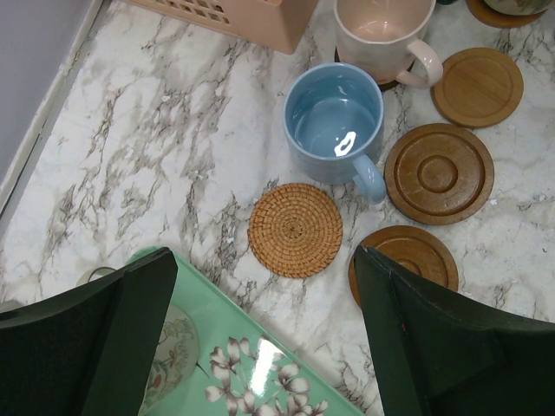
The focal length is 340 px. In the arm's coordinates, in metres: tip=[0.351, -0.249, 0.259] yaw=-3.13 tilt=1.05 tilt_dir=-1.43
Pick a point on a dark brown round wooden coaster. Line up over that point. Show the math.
Dark brown round wooden coaster: pixel (440, 172)
Where the gripper would land: (316, 262)
Gap right in the image: about 0.134 m
Gap up in the image: about 0.092 m
Image right, in the arm's axes = (cos(yaw), sin(yaw)) = (cos(-3.13), sin(-3.13)) = (-1.000, -0.012)
Image up, in the arm's axes = (-sin(yaw), cos(yaw)) = (0.012, -1.000)
Move = gap right * image right + gap up * image up = 0.134 * (-1.000, -0.012) + 0.092 * (0.012, -1.000) = (-0.133, -0.094) m
Target = tip + move = (0.351, -0.249) + (-0.133, -0.094) = (0.218, -0.343) m
Distance to move = sqrt((-0.133)^2 + (-0.094)^2) = 0.163 m
Already lined up (within 0.02 m)? 0.163 >= 0.02, so no
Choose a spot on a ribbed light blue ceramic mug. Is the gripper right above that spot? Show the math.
Ribbed light blue ceramic mug: pixel (334, 104)
Where the gripper would land: (316, 262)
Gap right in the image: about 0.026 m
Gap up in the image: about 0.166 m
Image right, in the arm's axes = (cos(yaw), sin(yaw)) = (cos(-3.13), sin(-3.13)) = (-1.000, -0.012)
Image up, in the arm's axes = (-sin(yaw), cos(yaw)) = (0.012, -1.000)
Move = gap right * image right + gap up * image up = 0.026 * (-1.000, -0.012) + 0.166 * (0.012, -1.000) = (-0.024, -0.166) m
Target = tip + move = (0.351, -0.249) + (-0.024, -0.166) = (0.327, -0.415) m
Distance to move = sqrt((-0.024)^2 + (-0.166)^2) = 0.168 m
Lined up (within 0.02 m)? 0.168 >= 0.02, so no
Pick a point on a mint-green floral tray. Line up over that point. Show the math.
Mint-green floral tray: pixel (257, 379)
Where the gripper would land: (316, 262)
Gap right in the image: about -0.068 m
Gap up in the image: about -0.128 m
Image right, in the arm's axes = (cos(yaw), sin(yaw)) = (cos(-3.13), sin(-3.13)) = (-1.000, -0.012)
Image up, in the arm's axes = (-sin(yaw), cos(yaw)) = (0.012, -1.000)
Move = gap right * image right + gap up * image up = -0.068 * (-1.000, -0.012) + (-0.128) * (0.012, -1.000) = (0.066, 0.129) m
Target = tip + move = (0.351, -0.249) + (0.066, 0.129) = (0.417, -0.120) m
Distance to move = sqrt(0.066^2 + 0.129^2) = 0.145 m
Already lined up (within 0.02 m)? 0.145 >= 0.02, so no
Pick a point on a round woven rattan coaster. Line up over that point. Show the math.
Round woven rattan coaster: pixel (296, 227)
Where the gripper would land: (316, 262)
Gap right in the image: about -0.022 m
Gap up in the image: about 0.039 m
Image right, in the arm's axes = (cos(yaw), sin(yaw)) = (cos(-3.13), sin(-3.13)) = (-1.000, -0.012)
Image up, in the arm's axes = (-sin(yaw), cos(yaw)) = (0.012, -1.000)
Move = gap right * image right + gap up * image up = -0.022 * (-1.000, -0.012) + 0.039 * (0.012, -1.000) = (0.022, -0.039) m
Target = tip + move = (0.351, -0.249) + (0.022, -0.039) = (0.373, -0.288) m
Distance to move = sqrt(0.022^2 + (-0.039)^2) = 0.045 m
Already lined up (within 0.02 m)? 0.045 >= 0.02, so no
